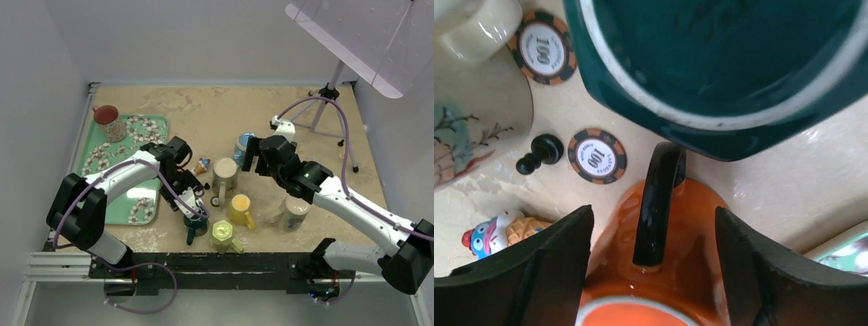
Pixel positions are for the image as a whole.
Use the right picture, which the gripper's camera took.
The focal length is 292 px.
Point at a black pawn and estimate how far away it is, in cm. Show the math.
Position in the image: (538, 154)
Opposite edges: (517, 161), (562, 143)
Size in the image = sqrt((562 - 517)^2 + (161 - 143)^2) = 48 px
Physical size ≈ 3.0 cm
Distance = focal length * physical size / size in the image = 292 * 3.0 / 48 = 18.2 cm
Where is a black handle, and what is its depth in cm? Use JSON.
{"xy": [657, 190], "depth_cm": 11.4}
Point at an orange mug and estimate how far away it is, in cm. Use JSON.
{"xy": [694, 238], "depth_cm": 14.3}
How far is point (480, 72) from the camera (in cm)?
14.5
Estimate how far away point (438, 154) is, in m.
0.13
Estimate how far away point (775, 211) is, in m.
0.19
